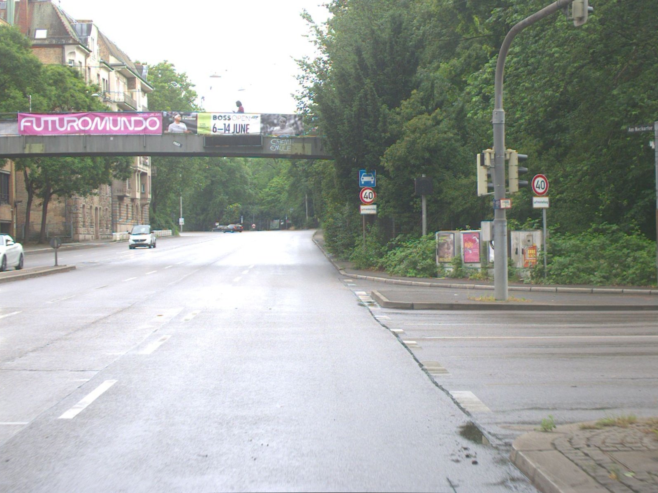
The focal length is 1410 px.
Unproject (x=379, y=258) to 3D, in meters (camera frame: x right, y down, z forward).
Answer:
(1.73, 0.41, 48.08)

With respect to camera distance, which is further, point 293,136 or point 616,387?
point 293,136

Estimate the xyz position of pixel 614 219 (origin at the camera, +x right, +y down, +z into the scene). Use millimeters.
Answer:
(8761, -816, 43277)

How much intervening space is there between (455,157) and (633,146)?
743cm

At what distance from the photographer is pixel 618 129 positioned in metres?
49.5

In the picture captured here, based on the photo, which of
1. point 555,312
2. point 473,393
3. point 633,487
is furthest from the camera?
point 555,312

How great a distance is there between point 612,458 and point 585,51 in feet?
111

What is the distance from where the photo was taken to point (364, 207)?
55944mm

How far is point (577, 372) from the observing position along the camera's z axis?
51.0 ft

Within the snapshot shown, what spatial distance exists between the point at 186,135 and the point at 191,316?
1434 inches

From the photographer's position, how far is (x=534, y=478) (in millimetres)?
8659

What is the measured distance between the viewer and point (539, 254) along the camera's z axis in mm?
40248

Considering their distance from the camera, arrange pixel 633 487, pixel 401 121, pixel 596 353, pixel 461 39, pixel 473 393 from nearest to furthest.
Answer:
pixel 633 487
pixel 473 393
pixel 596 353
pixel 401 121
pixel 461 39

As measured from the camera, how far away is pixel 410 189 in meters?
47.6

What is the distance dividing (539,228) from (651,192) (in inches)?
168

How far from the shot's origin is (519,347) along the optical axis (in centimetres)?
1883

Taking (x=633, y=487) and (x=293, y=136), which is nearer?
(x=633, y=487)

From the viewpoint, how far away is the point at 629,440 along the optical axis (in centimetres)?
954

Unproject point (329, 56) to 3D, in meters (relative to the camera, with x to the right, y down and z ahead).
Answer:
(0.02, -7.61, 56.73)

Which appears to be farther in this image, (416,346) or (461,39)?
(461,39)

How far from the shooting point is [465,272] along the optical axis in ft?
138

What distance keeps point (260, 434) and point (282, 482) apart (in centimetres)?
219

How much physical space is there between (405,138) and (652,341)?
28.4 metres
